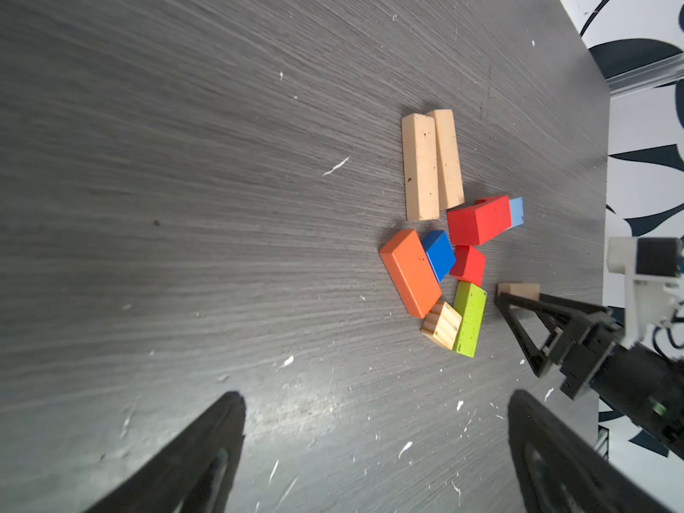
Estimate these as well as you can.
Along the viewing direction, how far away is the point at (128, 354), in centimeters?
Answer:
13.6 cm
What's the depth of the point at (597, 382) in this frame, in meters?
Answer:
0.229 m
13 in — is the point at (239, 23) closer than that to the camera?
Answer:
yes
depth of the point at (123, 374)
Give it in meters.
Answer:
0.135 m
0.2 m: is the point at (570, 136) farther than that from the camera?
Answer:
yes
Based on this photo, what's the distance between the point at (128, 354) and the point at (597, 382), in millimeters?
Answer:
332 mm
